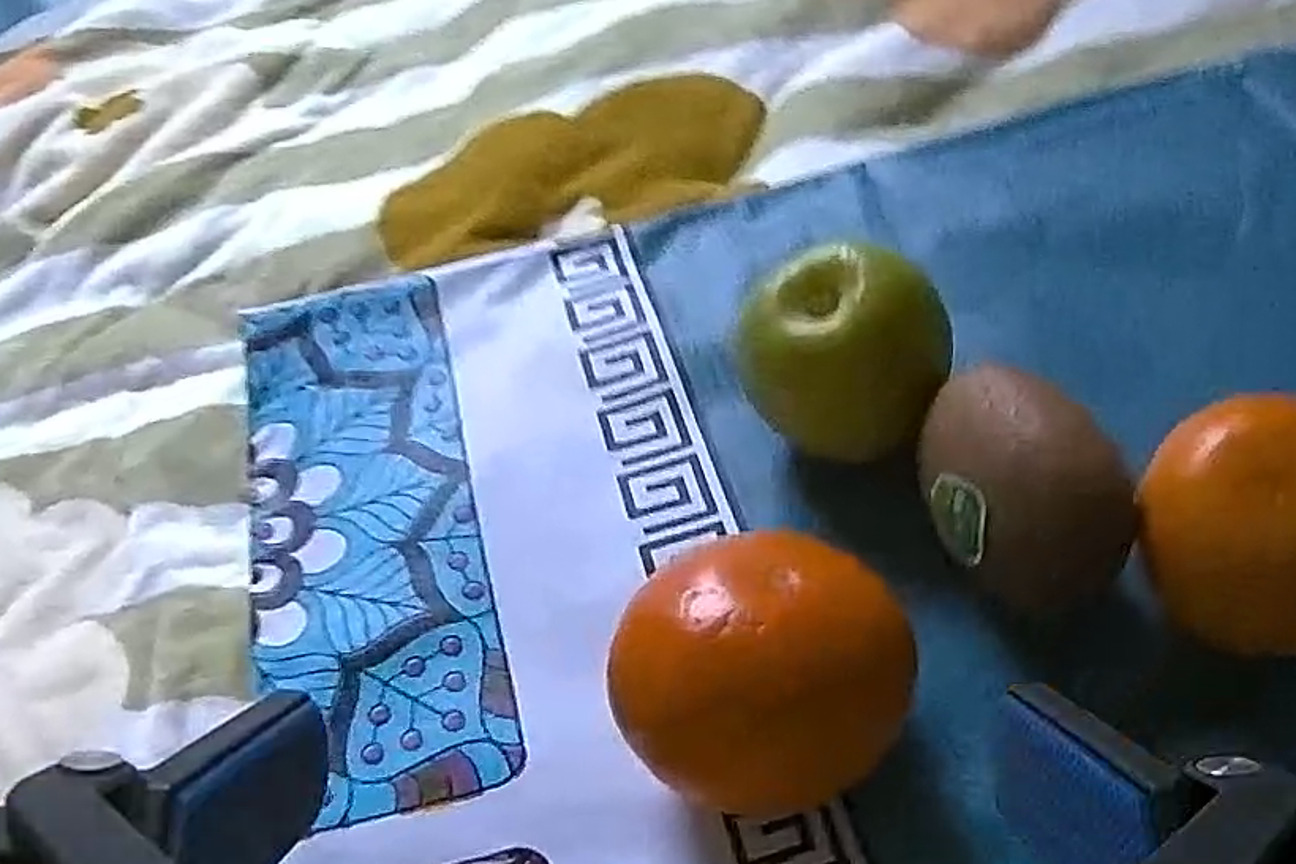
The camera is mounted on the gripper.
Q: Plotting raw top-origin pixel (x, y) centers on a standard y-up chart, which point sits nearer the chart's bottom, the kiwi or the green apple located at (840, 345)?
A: the green apple
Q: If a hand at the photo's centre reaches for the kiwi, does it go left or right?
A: right
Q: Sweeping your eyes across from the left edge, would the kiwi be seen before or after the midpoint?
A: after
